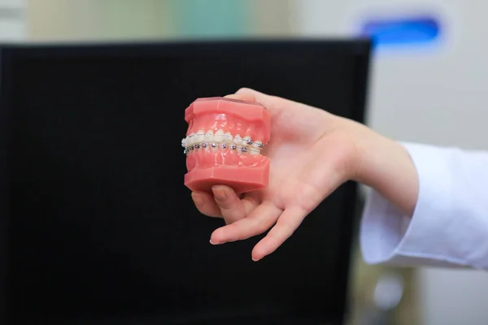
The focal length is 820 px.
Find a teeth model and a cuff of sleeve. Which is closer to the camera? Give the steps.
Teeth model: pixel (226, 145), depth ≈ 58.0 cm
Cuff of sleeve: pixel (423, 223), depth ≈ 74.8 cm
Depths: 58.0 < 74.8
Closer: teeth model
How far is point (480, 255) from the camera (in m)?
0.763
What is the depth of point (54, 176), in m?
0.870
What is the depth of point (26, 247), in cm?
88.0
